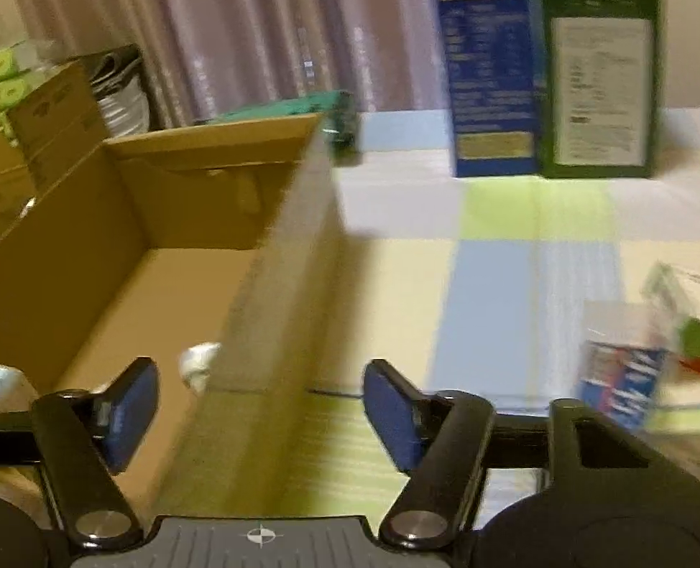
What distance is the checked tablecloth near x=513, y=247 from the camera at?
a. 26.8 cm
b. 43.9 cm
b. 43.9 cm
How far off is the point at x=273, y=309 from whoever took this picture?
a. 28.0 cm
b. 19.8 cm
a. 28.0 cm
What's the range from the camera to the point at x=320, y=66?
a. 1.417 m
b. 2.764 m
a. 1.417 m
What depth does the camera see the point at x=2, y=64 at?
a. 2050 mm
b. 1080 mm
b. 1080 mm
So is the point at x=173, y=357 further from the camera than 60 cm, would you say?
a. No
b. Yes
a. No
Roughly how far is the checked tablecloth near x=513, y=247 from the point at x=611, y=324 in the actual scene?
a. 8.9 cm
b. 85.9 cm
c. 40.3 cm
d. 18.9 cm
d. 18.9 cm
